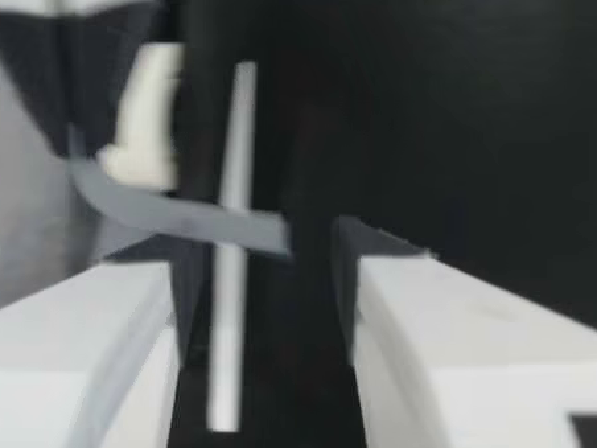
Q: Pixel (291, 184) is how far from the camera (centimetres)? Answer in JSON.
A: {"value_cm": 34.0}
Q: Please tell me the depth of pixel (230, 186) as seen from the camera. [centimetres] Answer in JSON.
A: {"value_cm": 34.0}
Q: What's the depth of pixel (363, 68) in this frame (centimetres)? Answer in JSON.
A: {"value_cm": 34.0}
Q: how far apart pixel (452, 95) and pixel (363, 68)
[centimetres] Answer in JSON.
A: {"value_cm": 3.7}
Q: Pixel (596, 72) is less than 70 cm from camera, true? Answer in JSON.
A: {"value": true}
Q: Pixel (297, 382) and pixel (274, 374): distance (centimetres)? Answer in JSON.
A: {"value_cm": 1.0}
